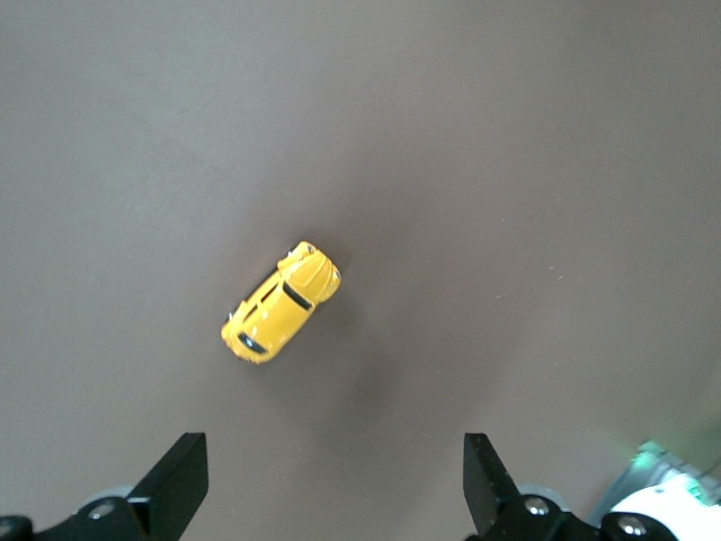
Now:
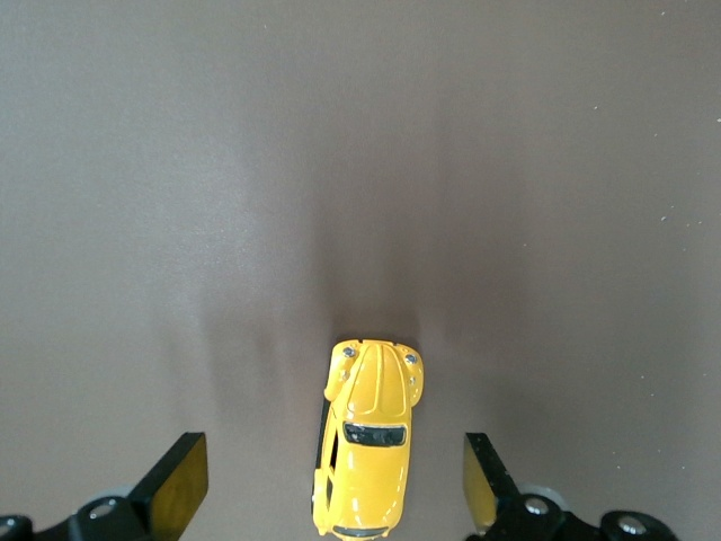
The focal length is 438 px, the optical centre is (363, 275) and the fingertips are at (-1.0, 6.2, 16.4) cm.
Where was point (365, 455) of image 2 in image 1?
[287, 302]
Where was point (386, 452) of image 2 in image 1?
[297, 309]
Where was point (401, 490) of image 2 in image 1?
[289, 336]
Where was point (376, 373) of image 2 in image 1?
[316, 269]
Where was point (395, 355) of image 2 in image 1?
[331, 267]
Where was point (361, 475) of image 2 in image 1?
[276, 312]
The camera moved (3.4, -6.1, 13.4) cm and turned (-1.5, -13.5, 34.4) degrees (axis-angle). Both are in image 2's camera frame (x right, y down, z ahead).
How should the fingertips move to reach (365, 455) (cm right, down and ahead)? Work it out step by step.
In image 1: (287, 302)
Lens distortion: small
Corrected for the turn = (287, 302) rotated by (1.5, 13.5, -34.4) degrees = (410, 299)
Disparity in y = 299 − 455 = -156 px
Pixels from centre = 299 − 275 = 24 px
Depth = (focal length × move down − pixels from centre × move ahead) ÷ disparity = (438 × (-6.1) − 24 × 13.4) ÷ (-156) = (-2671.8 − 321.6) ÷ (-156) = -2993.4 ÷ (-156) = 19.2 cm
Right of the camera = (x − centre x) × depth ÷ focal length = (365 − 363) × 19.2 ÷ 438 = 0.1 cm
Down from the camera = (y − centre y) × depth ÷ focal length = (455 − 275) × 19.2 ÷ 438 = 7.9 cm
Offset = (right, down, depth) − fingertips = (0.1, 7.9, 19.2) − (-1.0, 6.2, 16.4) = (1.1, 1.7, 2.8) cm
Between the fingers? no
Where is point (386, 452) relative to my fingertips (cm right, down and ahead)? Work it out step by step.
In image 1: (297, 309)
Lens distortion: small
Corrected for the turn = (297, 309) rotated by (1.5, 13.5, -34.4) degrees = (422, 299)
Disparity in y = 299 − 452 = -153 px
Pixels from centre = 299 − 275 = 24 px
Depth = (focal length × move down − pixels from centre × move ahead) ÷ disparity = (438 × (-6.1) − 24 × 13.4) ÷ (-153) = (-2671.8 − 321.6) ÷ (-153) = -2993.4 ÷ (-153) = 19.6 cm
Right of the camera = (x − centre x) × depth ÷ focal length = (386 − 363) × 19.6 ÷ 438 = 1.0 cm
Down from the camera = (y − centre y) × depth ÷ focal length = (452 − 275) × 19.6 ÷ 438 = 7.9 cm
Offset = (right, down, depth) − fingertips = (1.0, 7.9, 19.6) − (-1.0, 6.2, 16.4) = (2.0, 1.7, 3.2) cm
Between the fingers? no
